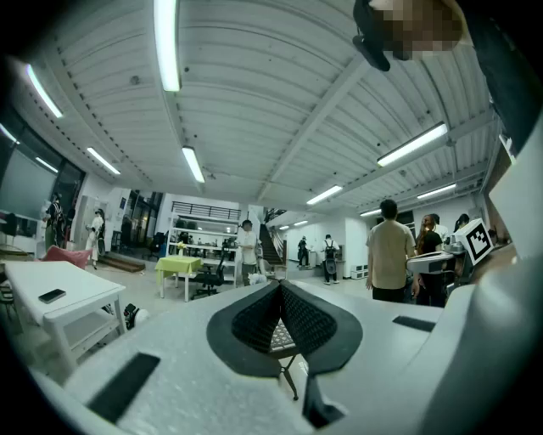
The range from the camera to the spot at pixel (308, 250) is 5.79m.
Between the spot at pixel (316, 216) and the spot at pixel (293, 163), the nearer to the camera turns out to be the spot at pixel (293, 163).
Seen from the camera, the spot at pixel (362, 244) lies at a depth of 4.68m.
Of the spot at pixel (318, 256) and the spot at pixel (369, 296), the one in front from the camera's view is the spot at pixel (369, 296).
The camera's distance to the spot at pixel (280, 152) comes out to 2.28m.
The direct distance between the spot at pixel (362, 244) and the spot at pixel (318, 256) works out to 1.95m.
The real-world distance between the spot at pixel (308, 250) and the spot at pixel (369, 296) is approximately 3.57m.
